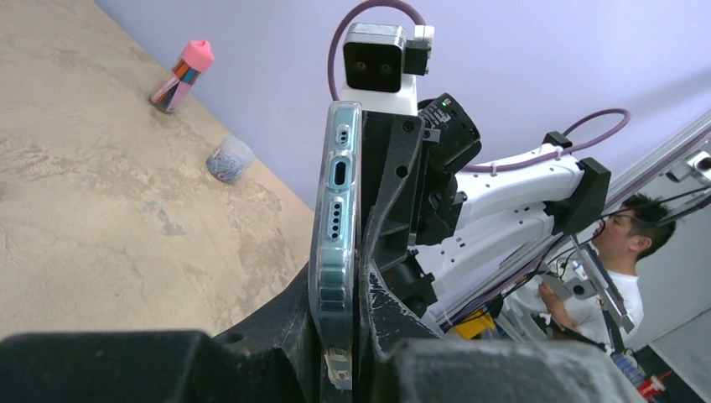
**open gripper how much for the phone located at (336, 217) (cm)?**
It's about 1.2 cm across.

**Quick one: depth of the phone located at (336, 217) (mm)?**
I'd say 98 mm.

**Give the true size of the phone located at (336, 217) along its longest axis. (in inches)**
I'd put the phone located at (336, 217) at 3.3 in.

